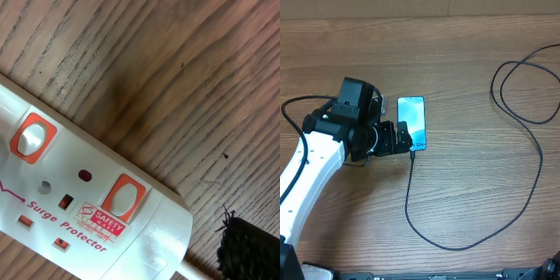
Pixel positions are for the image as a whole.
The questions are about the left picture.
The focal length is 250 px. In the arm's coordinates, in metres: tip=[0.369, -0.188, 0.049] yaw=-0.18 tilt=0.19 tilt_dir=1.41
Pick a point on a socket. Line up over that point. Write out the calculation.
Socket: at (43, 222)
Where the gripper would land: (103, 193)
Offset right in the image ~ -0.031 m
Offset up in the image ~ -0.017 m
Image right, in the arm's axes = (cos(yaw), sin(yaw)) = (cos(-0.18), sin(-0.18)) = (0.984, -0.179)
Image up, in the arm's axes = (-sin(yaw), cos(yaw)) = (0.179, 0.984)
Move = offset right * image right + offset up * image up = -0.031 * (0.984, -0.179) + (-0.017) * (0.179, 0.984) = (-0.034, -0.011) m
Target = tip + move = (0.369, -0.188) + (-0.034, -0.011) = (0.335, -0.199) m
Length of the move = sqrt((-0.034)**2 + (-0.011)**2) = 0.036 m
Lined up to begin with (within 0.02 m)? 0.036 >= 0.02, so no
